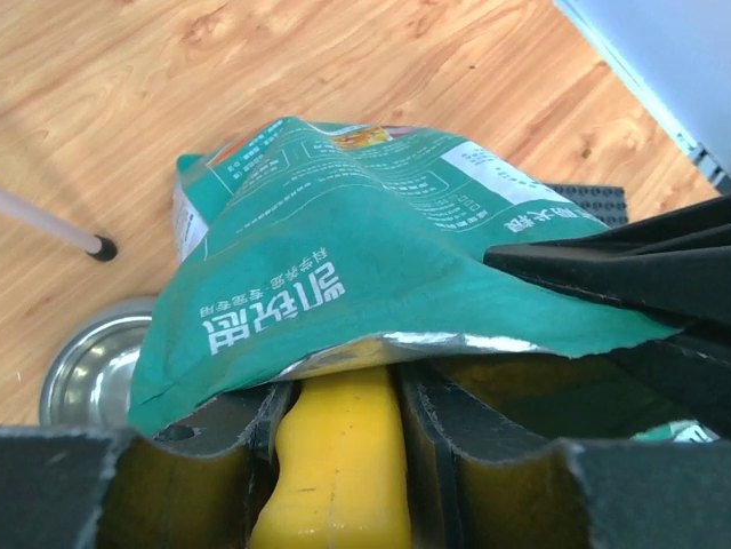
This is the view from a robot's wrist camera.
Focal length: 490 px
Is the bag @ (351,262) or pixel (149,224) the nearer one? The bag @ (351,262).
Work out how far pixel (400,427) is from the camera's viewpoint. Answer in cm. Approx. 7.8 centimeters.
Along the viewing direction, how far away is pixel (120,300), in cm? Approx. 41.1 centimeters.
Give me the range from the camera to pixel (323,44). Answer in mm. Approx. 503 millimeters.
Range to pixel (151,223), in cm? Approx. 42.8 centimeters.
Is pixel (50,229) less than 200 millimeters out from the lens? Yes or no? No.
